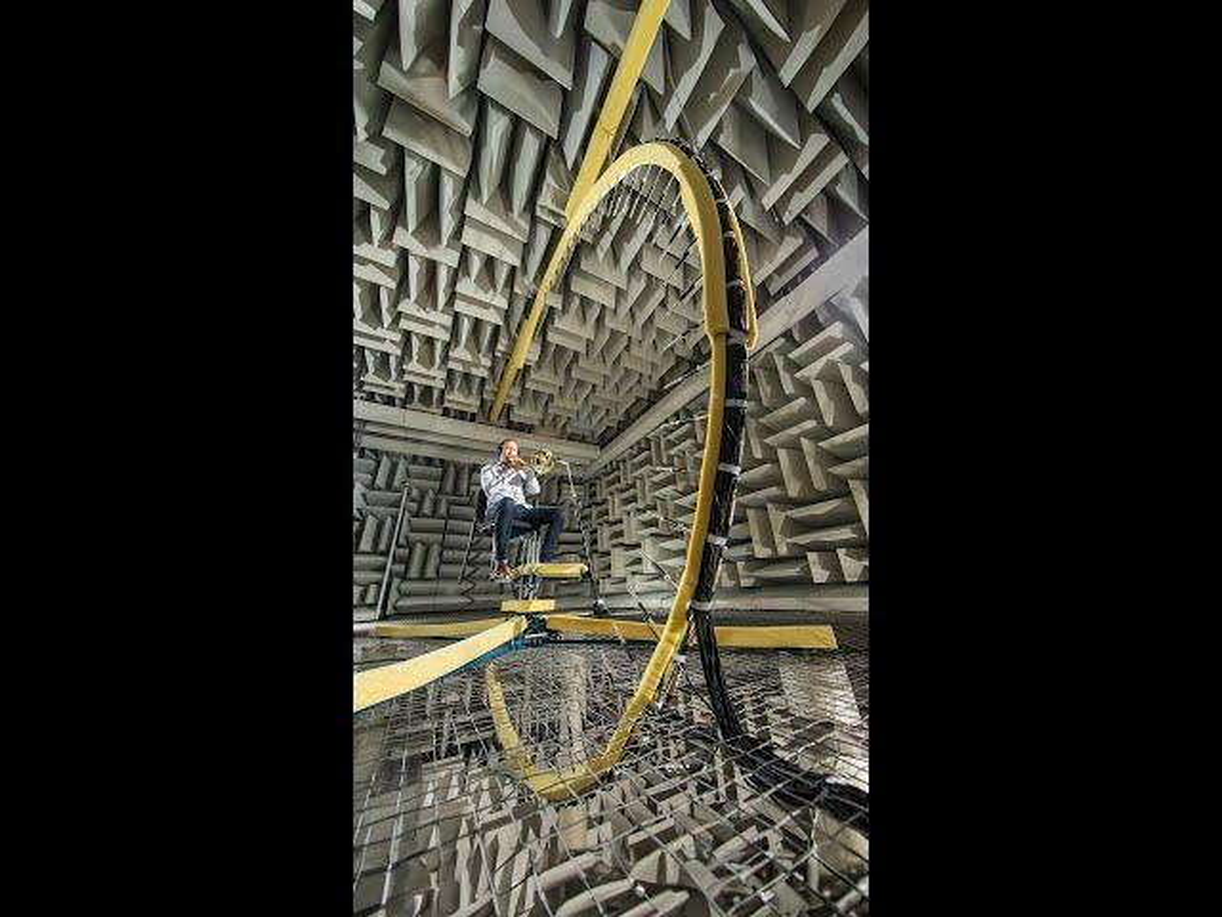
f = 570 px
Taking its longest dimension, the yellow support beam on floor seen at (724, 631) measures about 5 ft.
